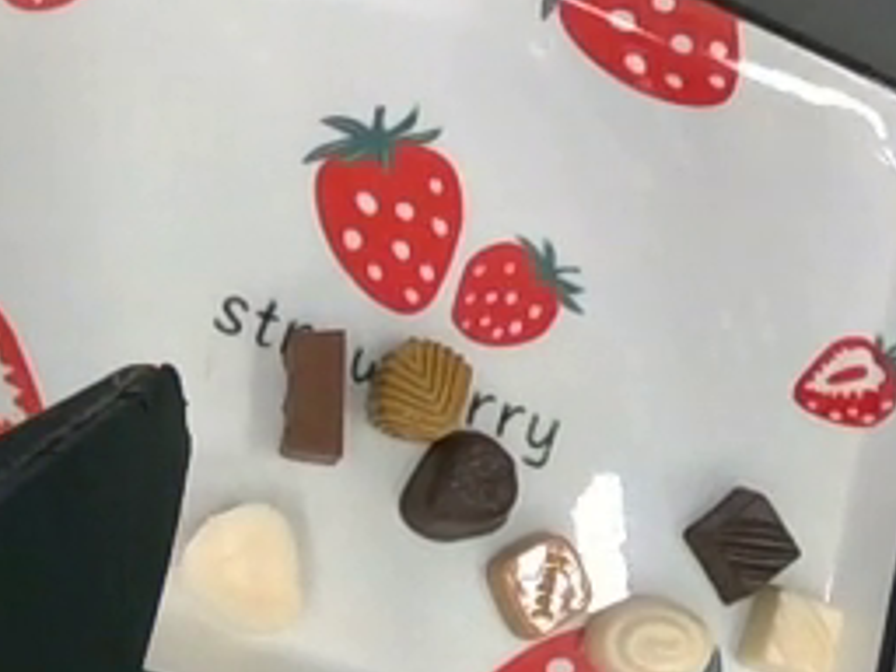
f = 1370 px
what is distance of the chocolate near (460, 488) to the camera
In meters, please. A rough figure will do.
0.39
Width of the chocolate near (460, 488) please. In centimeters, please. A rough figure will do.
3
